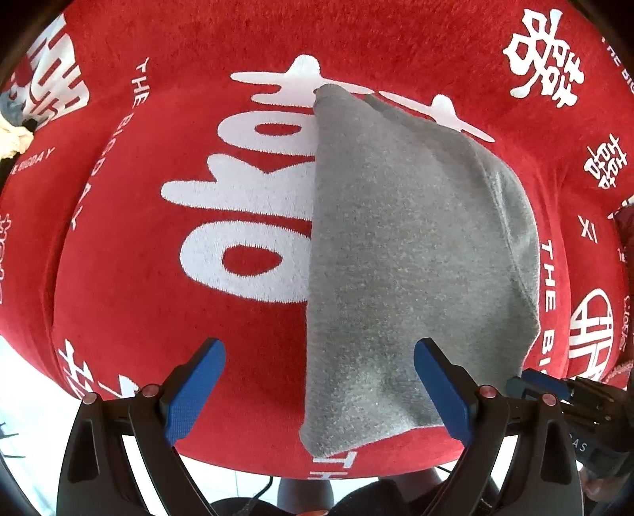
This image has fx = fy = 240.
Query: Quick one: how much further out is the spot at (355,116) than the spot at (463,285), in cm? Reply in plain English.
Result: 2.3cm more distance.
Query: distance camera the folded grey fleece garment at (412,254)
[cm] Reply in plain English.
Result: 13.8cm from the camera.
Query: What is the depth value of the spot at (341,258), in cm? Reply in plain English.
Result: Its depth is about 13.4cm.
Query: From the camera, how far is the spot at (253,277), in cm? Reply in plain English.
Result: Close to 18.2cm.
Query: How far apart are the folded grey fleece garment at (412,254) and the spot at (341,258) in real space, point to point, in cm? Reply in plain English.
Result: 4.4cm or so.
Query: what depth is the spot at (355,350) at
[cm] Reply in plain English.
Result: Estimated at 12.6cm.
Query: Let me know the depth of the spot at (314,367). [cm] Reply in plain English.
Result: That's 13.0cm.
